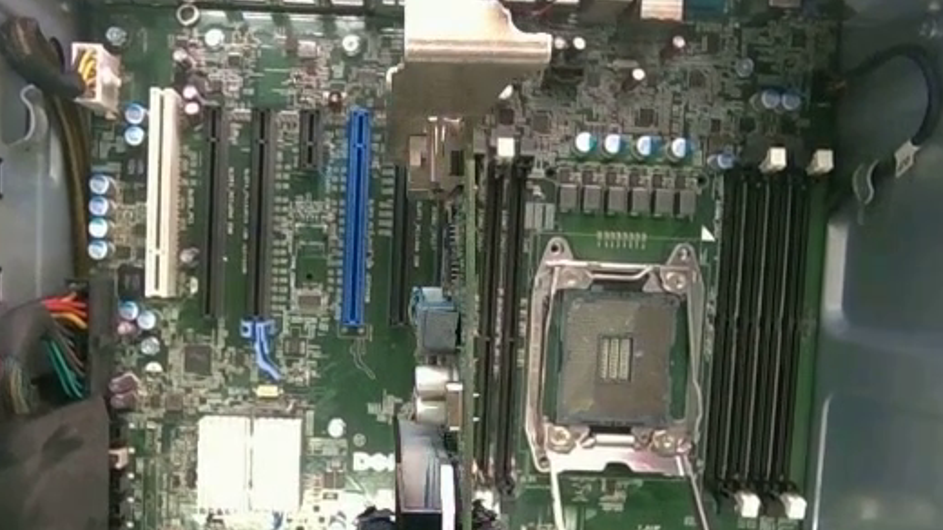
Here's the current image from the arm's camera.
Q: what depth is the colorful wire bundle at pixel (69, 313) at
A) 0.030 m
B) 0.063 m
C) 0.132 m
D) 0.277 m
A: D) 0.277 m
